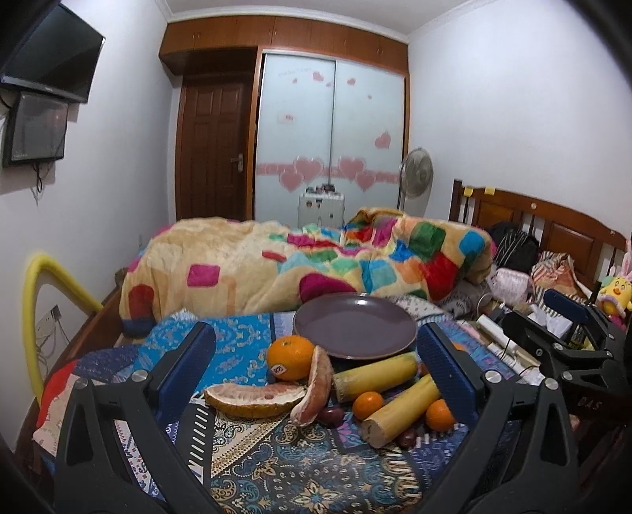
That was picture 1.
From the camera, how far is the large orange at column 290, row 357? 25.3 cm
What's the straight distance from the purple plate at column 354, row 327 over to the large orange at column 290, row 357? 15.1 cm
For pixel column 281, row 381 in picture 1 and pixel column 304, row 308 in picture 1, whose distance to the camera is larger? Pixel column 304, row 308 in picture 1
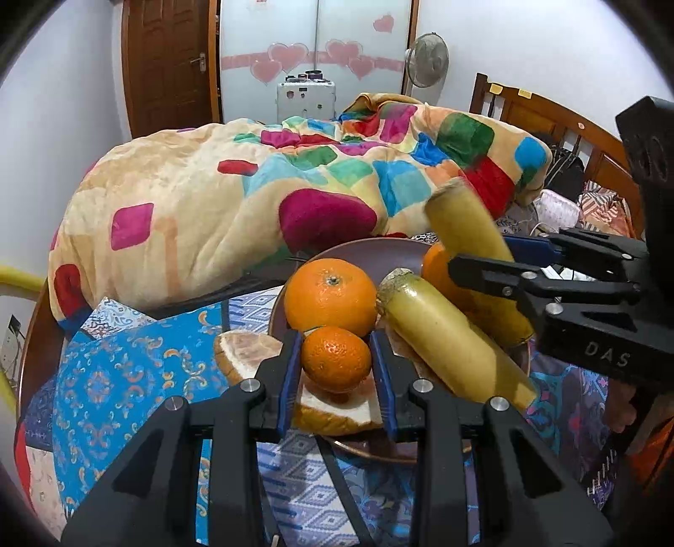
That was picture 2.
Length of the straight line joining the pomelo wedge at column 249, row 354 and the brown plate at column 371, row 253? 14.4 cm
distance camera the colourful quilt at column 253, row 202 34.1 cm
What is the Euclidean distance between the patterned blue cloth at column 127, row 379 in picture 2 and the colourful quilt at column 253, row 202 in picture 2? 27.6 cm
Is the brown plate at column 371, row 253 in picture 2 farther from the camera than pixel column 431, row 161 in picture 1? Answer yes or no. No
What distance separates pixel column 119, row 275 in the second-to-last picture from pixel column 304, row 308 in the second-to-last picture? 167.0 cm
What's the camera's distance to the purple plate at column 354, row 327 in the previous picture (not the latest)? 37.5 cm
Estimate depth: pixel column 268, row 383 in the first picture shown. 25.8 cm
